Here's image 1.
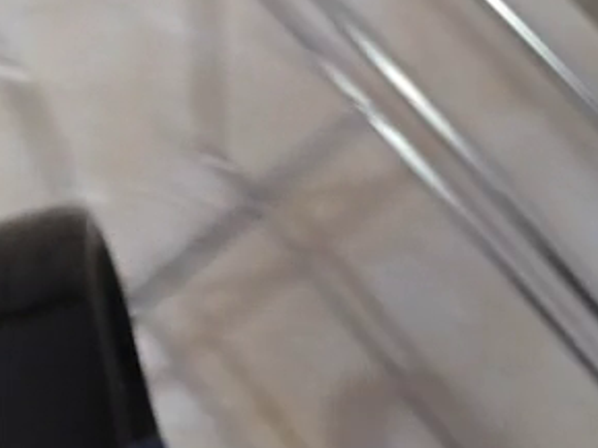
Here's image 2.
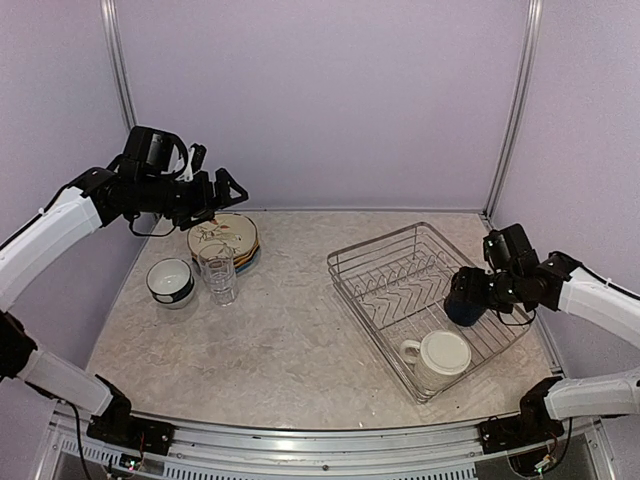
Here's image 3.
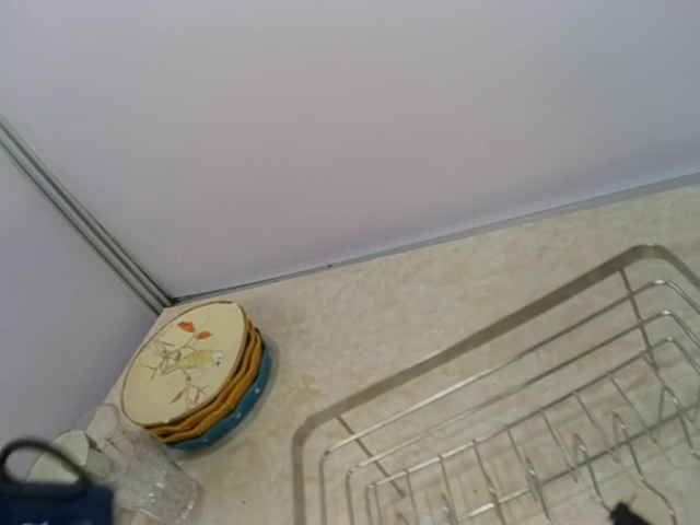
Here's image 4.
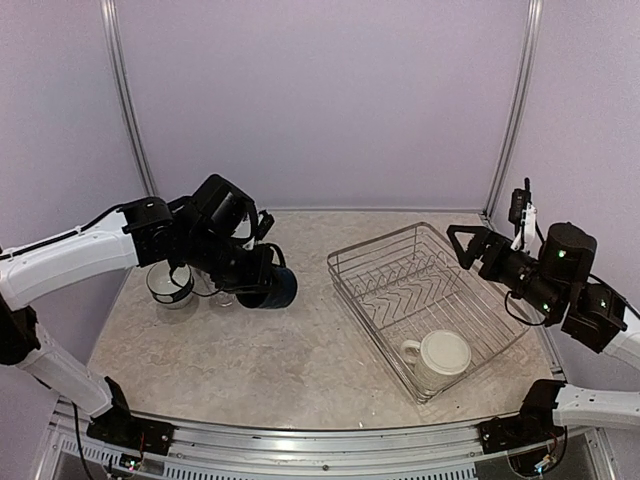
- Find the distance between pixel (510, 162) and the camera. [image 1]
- 0.220 meters
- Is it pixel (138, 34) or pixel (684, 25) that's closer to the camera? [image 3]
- pixel (684, 25)
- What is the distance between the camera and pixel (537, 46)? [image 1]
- 0.225 meters
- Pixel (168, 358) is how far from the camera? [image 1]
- 0.220 meters
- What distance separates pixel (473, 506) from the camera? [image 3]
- 0.410 meters
